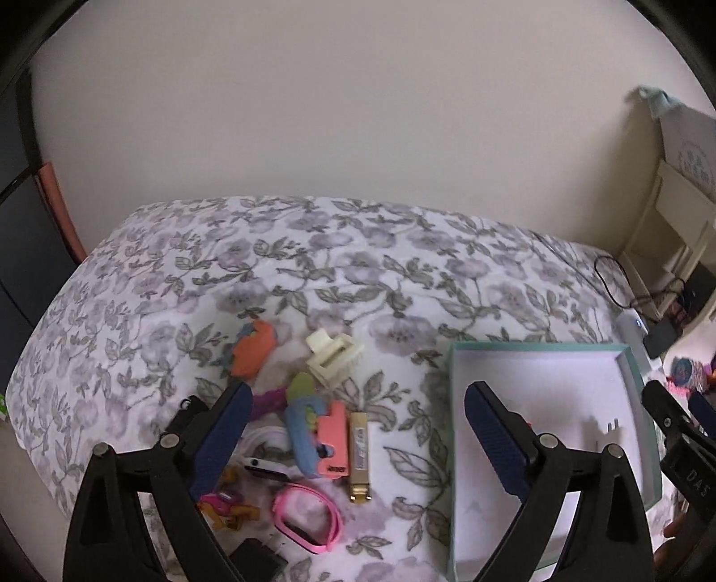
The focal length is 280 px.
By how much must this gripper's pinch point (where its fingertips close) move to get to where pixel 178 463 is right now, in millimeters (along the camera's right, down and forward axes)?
(-53, 12, -71)

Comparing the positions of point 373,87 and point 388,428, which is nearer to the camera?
point 388,428

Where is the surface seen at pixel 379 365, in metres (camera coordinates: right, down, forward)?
(0.024, 0.060, 0.282)

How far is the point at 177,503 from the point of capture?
42 millimetres

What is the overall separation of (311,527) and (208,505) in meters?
0.090

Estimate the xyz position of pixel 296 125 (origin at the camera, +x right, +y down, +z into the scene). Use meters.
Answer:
(-0.116, -0.352, 0.437)

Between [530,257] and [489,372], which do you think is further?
[530,257]

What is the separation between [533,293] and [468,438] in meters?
0.241

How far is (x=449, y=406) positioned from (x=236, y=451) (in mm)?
211

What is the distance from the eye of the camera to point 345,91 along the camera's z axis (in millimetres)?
375

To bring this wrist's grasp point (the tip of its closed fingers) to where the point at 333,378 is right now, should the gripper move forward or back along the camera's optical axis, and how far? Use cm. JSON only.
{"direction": "forward", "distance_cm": 11.7}

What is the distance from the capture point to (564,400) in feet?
0.770

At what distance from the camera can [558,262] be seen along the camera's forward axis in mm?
394

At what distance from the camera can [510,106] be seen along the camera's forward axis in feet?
1.076

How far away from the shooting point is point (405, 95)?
0.363 meters

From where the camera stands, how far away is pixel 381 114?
1.308ft

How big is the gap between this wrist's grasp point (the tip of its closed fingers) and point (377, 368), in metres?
0.153

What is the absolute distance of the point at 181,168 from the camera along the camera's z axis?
533 millimetres

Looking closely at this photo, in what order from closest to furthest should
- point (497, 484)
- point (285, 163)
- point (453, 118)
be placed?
1. point (497, 484)
2. point (453, 118)
3. point (285, 163)

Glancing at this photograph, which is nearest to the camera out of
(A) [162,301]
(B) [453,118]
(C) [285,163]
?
(A) [162,301]

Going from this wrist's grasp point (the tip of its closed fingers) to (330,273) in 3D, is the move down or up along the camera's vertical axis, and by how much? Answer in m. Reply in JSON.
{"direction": "up", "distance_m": 0.080}

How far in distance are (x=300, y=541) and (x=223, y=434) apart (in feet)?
0.500

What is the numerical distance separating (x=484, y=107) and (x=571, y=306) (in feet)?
1.187

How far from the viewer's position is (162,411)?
0.773 ft

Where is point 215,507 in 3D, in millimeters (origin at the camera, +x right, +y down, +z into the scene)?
(-120, 170, 164)

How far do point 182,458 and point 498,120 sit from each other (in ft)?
1.859
